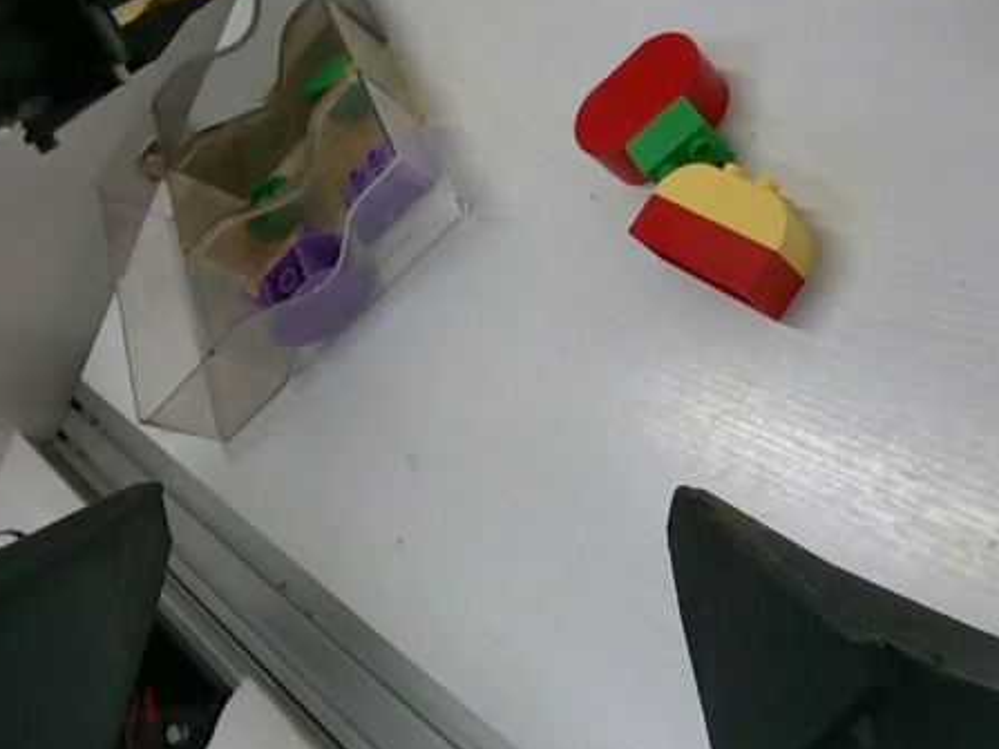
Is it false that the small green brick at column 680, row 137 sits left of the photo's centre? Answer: yes
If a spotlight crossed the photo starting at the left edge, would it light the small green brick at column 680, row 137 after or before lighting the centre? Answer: after
